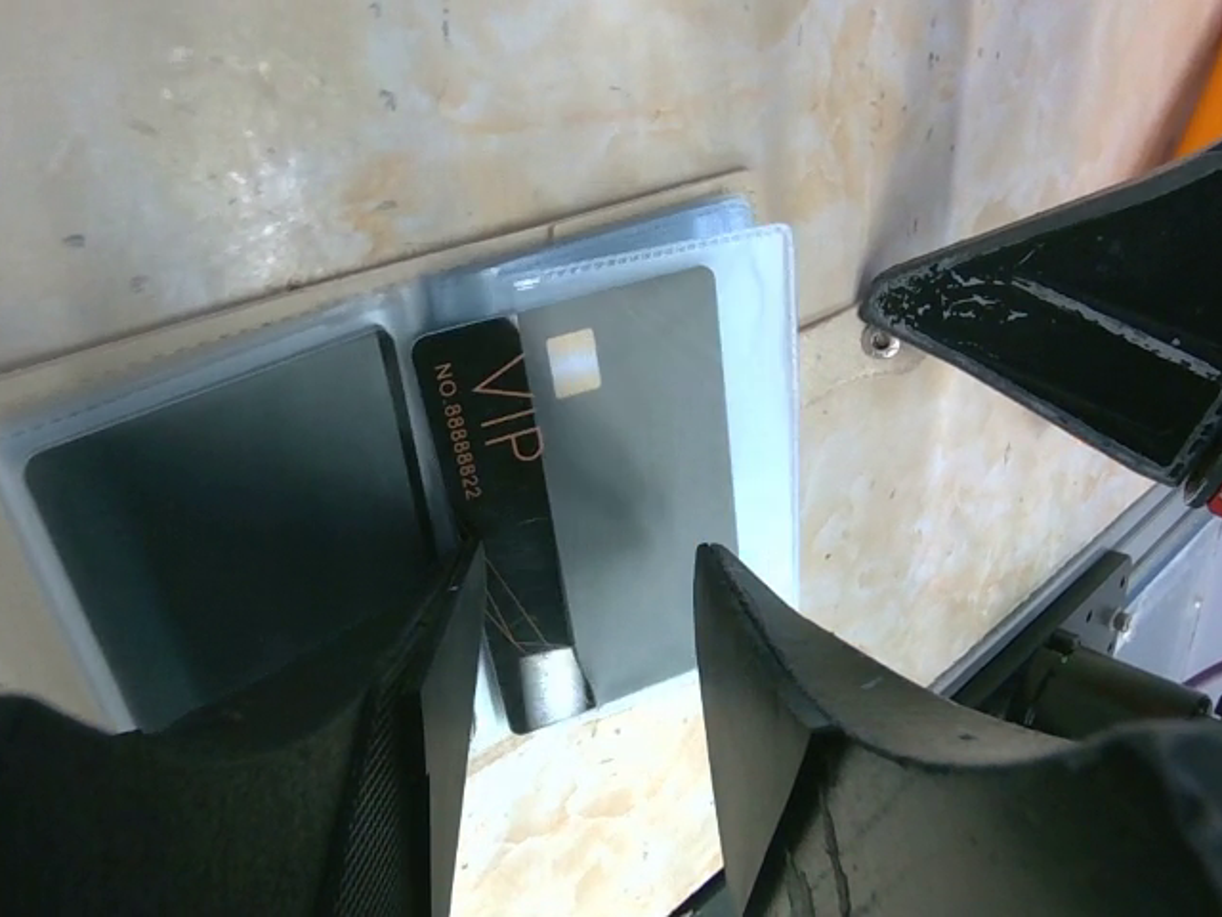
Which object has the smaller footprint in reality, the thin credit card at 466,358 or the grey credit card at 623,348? the thin credit card
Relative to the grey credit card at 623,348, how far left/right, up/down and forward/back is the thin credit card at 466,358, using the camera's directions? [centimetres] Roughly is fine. left: 3 cm, then down: 0 cm, then back: 2 cm
